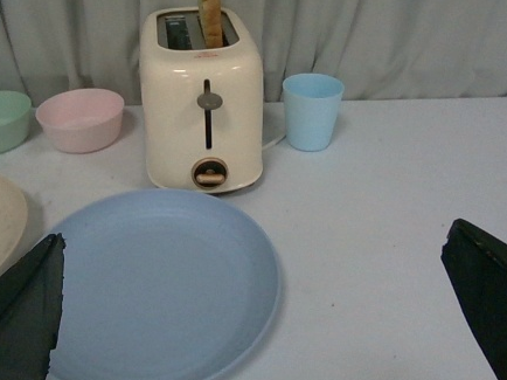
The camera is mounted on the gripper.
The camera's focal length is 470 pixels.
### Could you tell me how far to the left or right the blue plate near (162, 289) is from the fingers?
Looks like 4.0 centimetres left.

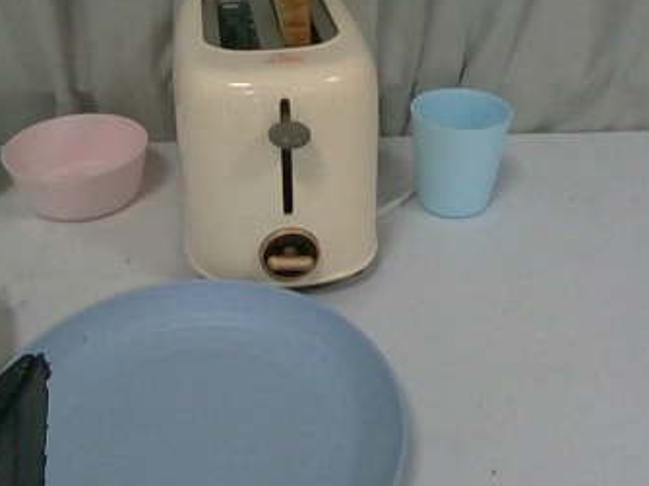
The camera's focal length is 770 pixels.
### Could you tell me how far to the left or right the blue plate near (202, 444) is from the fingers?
Looks like 4.6 centimetres left.

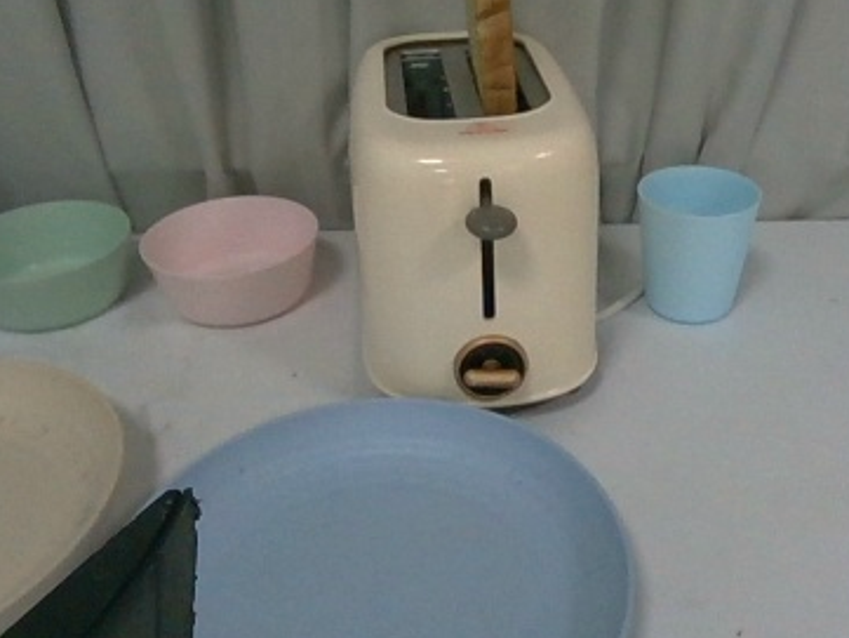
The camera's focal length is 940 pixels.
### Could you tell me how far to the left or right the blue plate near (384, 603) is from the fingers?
Looks like 4.5 centimetres left.

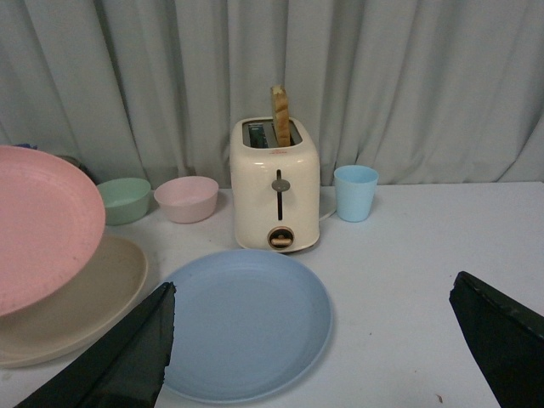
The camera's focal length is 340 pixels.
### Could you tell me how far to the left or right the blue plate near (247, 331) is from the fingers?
Looks like 3.8 centimetres left.

